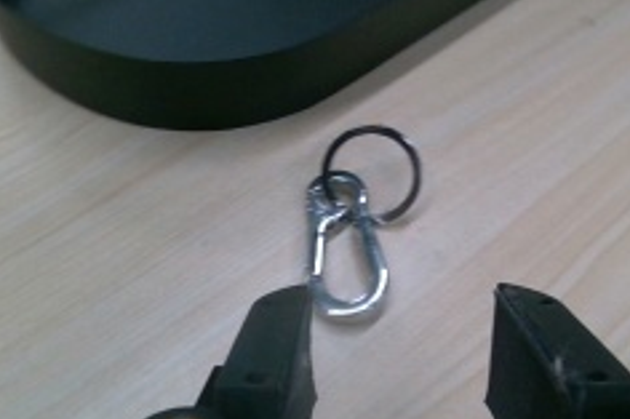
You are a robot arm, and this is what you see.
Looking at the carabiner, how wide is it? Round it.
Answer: Somewhere near 2 centimetres.
